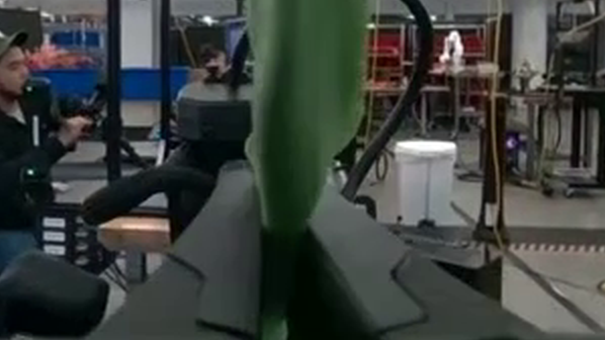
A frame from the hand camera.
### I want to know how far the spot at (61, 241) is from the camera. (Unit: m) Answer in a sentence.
The spot at (61, 241) appears at a camera distance of 2.010 m.

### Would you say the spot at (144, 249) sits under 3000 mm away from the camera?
yep

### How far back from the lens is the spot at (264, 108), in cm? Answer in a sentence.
Measured from the camera, the spot at (264, 108) is 8.1 cm away.

